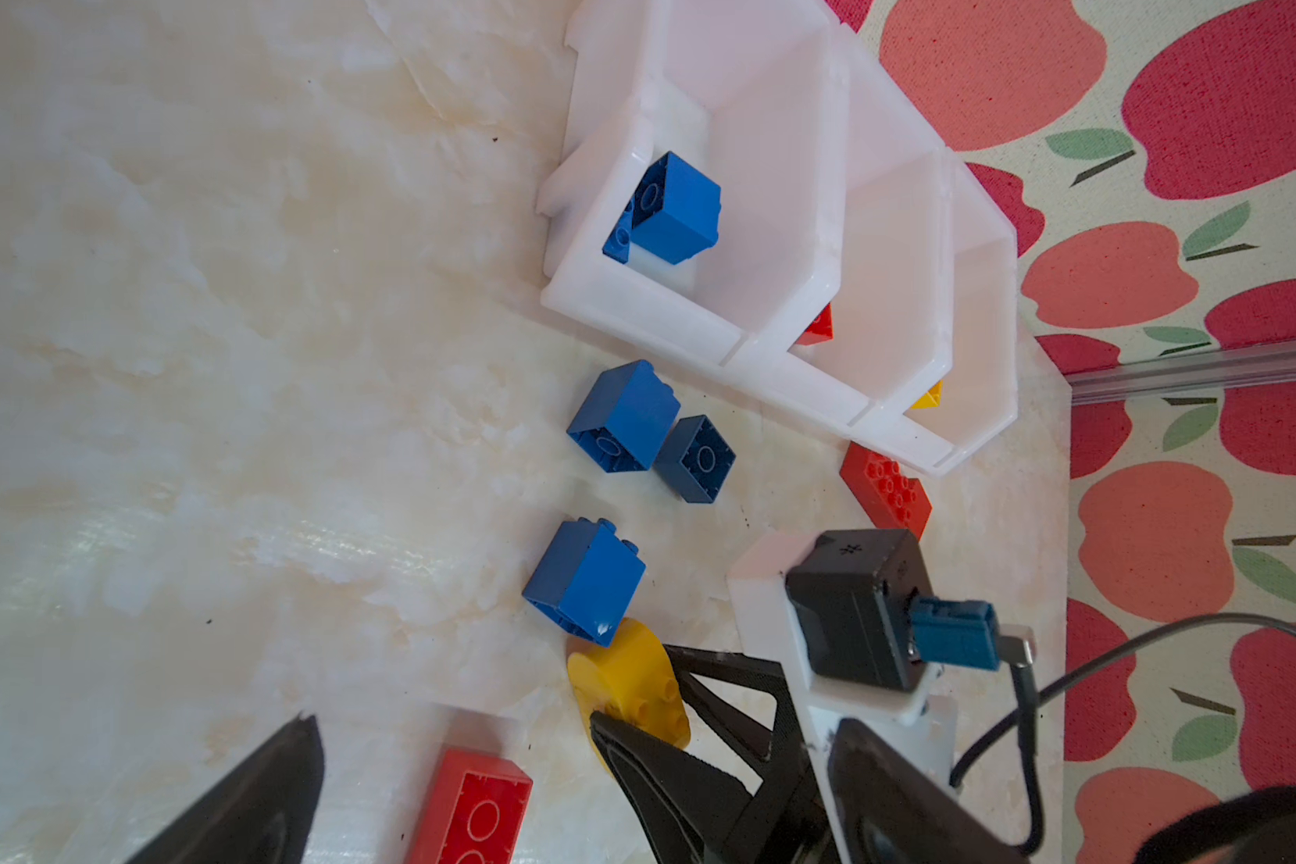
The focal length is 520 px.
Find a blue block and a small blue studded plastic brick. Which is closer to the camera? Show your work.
Blue block: at (587, 576), depth: about 21.7 cm
Small blue studded plastic brick: at (697, 458), depth: about 27.3 cm
Comparison: 21.7 < 27.3
Closer: blue block
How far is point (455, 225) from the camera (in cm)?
22.9
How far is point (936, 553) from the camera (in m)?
0.449
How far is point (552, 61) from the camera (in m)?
0.265
